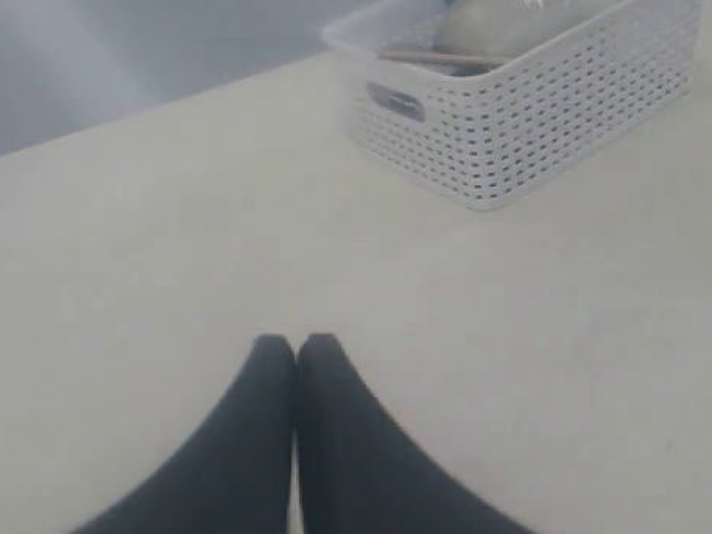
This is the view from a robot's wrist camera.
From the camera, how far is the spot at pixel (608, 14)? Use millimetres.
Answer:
425 millimetres.
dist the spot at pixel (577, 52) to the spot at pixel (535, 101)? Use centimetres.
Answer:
3.6 centimetres.
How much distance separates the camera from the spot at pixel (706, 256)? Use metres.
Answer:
0.396 metres.
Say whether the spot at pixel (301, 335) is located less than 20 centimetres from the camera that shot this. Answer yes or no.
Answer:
No.
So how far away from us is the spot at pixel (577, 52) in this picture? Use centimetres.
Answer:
42.4 centimetres.
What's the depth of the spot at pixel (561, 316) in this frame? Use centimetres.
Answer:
38.2 centimetres.
